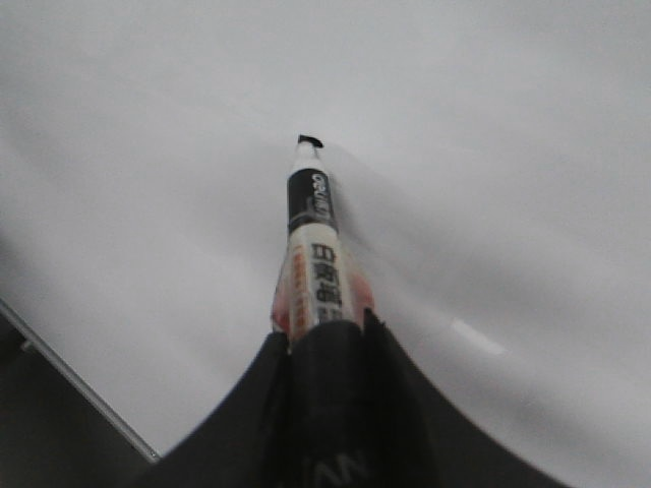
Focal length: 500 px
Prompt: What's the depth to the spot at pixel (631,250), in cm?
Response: About 13.9 cm.

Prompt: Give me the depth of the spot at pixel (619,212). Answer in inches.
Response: About 5.4 in.

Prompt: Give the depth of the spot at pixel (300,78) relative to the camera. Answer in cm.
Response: About 17.9 cm.

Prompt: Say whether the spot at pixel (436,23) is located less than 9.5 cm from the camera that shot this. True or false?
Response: False.

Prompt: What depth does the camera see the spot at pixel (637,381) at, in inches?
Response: About 6.0 in.

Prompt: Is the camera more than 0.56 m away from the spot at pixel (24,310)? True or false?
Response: False.

